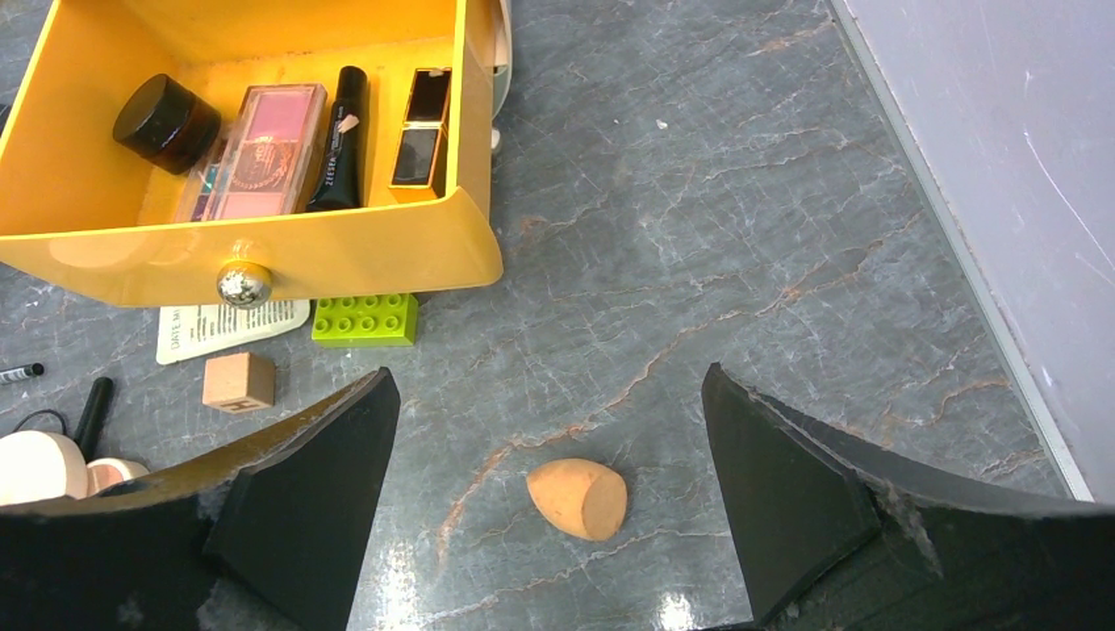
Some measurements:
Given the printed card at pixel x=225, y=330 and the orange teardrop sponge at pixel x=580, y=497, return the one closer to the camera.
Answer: The orange teardrop sponge is nearer the lens.
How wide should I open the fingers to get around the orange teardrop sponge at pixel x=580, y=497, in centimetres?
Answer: Approximately 3.9 centimetres.
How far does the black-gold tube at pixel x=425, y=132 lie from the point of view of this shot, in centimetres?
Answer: I'd say 29.0 centimetres.
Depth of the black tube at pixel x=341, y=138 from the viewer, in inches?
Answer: Roughly 11.9 inches.
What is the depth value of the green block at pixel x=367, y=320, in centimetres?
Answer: Its depth is about 36.6 centimetres.
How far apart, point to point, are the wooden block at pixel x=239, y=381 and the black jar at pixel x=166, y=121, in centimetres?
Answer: About 15.3 centimetres.
